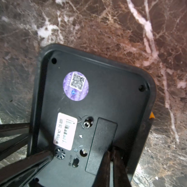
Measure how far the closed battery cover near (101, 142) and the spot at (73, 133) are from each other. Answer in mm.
The distance from the closed battery cover near (101, 142) to the spot at (73, 133) is 28 millimetres.
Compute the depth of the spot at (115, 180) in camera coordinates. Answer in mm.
The distance between the lens and the spot at (115, 180) is 60 millimetres.
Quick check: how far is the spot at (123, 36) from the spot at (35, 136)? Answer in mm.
Straight-line distance, the spot at (123, 36) to the spot at (35, 136): 129 millimetres.
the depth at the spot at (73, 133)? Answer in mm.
The depth of the spot at (73, 133) is 102 millimetres.
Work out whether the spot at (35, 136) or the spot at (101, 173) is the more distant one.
Of the spot at (35, 136) and the spot at (101, 173), the more distant from the viewpoint is the spot at (35, 136).
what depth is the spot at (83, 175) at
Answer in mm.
In camera coordinates, the spot at (83, 175) has a depth of 105 millimetres.
